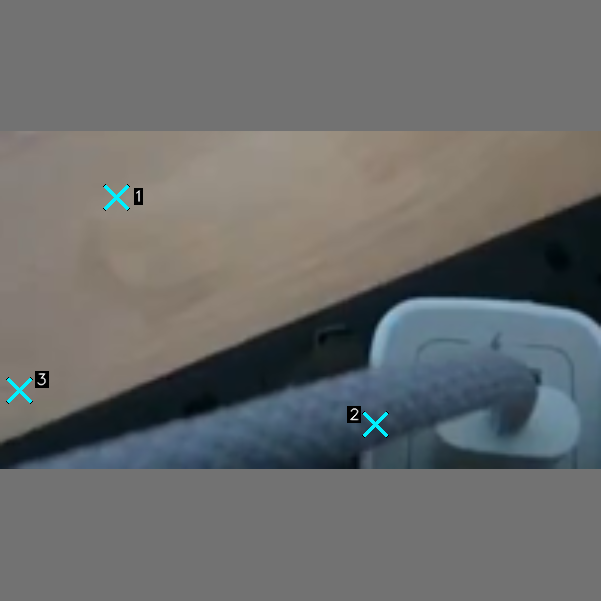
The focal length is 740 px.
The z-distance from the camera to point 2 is 62mm.
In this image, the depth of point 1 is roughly 236mm.
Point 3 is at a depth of 206mm.
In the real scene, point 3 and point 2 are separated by 164mm, point to point.
